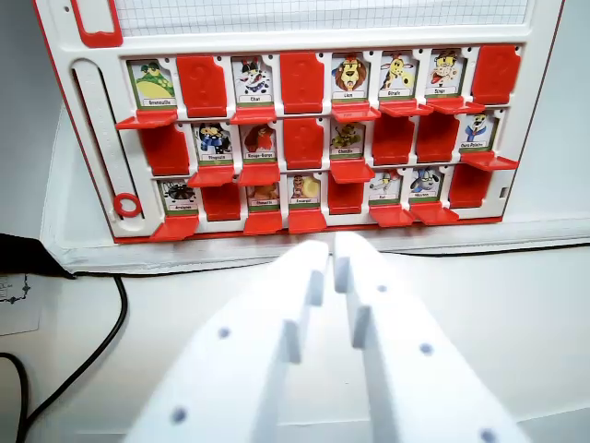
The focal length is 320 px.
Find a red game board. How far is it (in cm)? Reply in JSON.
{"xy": [92, 120], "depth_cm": 21.1}
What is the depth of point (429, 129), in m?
0.227
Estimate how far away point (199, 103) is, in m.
0.209
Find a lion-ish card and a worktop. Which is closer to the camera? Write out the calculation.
Lion-ish card: pixel (349, 77), depth ≈ 21.3 cm
Worktop: pixel (517, 305), depth ≈ 26.6 cm
Comparison: 21.3 < 26.6
Answer: lion-ish card
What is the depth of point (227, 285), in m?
0.267
